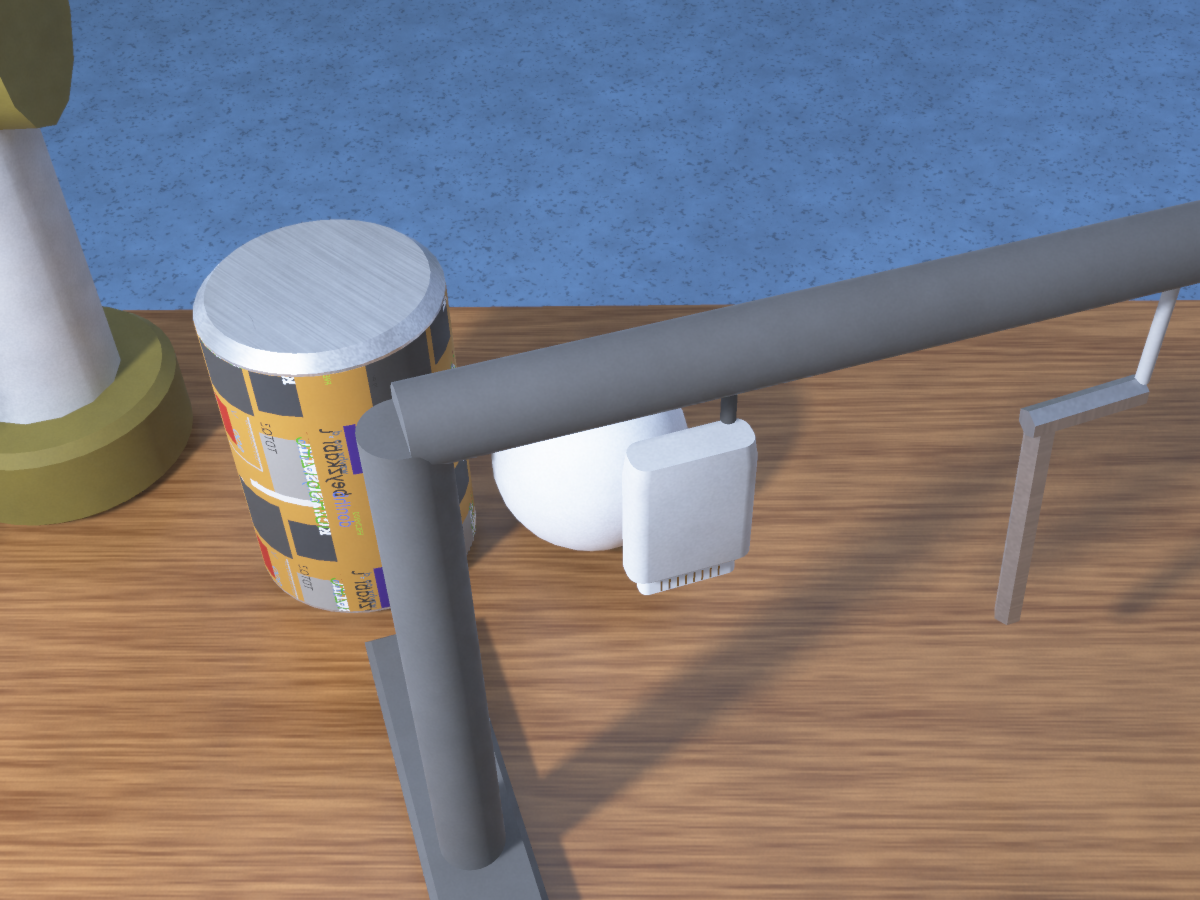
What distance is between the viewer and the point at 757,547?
464 millimetres

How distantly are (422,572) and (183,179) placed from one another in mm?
1775

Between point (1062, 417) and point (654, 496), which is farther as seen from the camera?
point (1062, 417)

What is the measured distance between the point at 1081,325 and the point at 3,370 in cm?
40.7

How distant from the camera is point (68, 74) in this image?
42.3 cm

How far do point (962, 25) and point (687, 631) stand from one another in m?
1.993

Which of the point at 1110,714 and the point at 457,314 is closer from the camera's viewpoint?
the point at 1110,714

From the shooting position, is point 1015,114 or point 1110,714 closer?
point 1110,714

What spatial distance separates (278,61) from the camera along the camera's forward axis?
2.170 meters

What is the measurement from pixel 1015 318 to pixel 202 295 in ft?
0.757

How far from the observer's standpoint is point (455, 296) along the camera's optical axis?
5.578 feet

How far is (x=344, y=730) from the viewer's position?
41.4cm

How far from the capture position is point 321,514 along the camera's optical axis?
411mm

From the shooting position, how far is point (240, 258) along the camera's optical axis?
0.407 meters

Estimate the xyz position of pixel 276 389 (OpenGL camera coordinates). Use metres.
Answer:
(-0.090, 0.017, -0.377)

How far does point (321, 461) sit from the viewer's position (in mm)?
395

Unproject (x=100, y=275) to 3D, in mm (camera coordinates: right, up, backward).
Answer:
(-648, 226, -1754)
